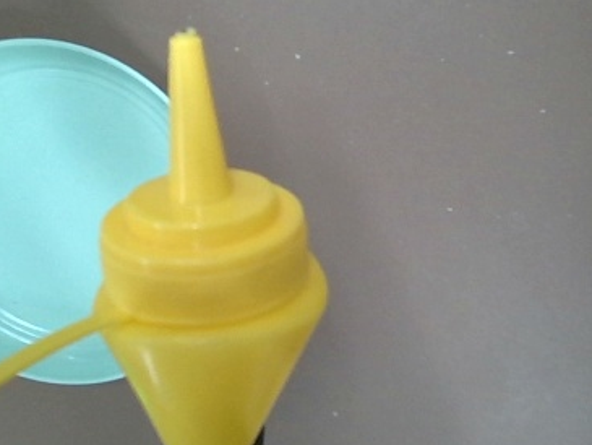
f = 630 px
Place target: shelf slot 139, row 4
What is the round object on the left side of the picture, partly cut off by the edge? A light turquoise plate
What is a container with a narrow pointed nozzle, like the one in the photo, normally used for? Squeezing out sauces or condiments
Distance from camera: which is greater, the point at x=480, y=59 or the point at x=99, y=401? Answer in a sentence. Comparing the point at x=99, y=401 and the point at x=480, y=59, the more distant object is the point at x=99, y=401.
Relative to the camera, is the yellow bottle at x=210, y=285 nearer than the point at x=566, y=272? Return a boolean. true
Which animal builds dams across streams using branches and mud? The beaver
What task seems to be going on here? Possibly handling a squeeze bottle near a plate
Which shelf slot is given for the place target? Slot 139
